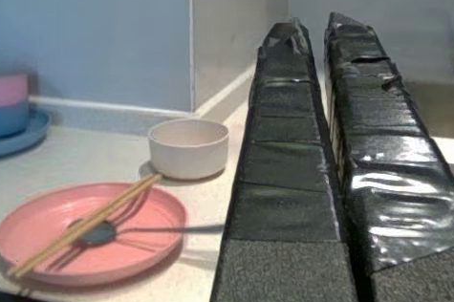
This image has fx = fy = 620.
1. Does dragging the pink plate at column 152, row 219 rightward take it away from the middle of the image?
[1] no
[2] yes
1
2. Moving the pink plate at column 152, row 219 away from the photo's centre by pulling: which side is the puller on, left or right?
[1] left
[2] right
1
